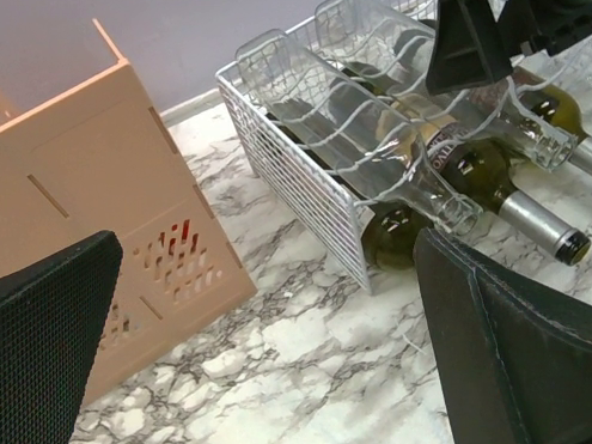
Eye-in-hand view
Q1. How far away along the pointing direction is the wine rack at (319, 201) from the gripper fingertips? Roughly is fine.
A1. 17cm.

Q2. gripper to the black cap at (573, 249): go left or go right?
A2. Right.

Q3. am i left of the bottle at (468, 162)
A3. Yes.

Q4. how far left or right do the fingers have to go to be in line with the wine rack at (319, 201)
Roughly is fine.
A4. Right by 3cm.

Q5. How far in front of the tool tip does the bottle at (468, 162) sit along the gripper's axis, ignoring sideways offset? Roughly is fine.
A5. 22cm.

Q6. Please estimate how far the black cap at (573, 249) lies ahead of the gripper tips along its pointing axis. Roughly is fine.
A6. 13cm.

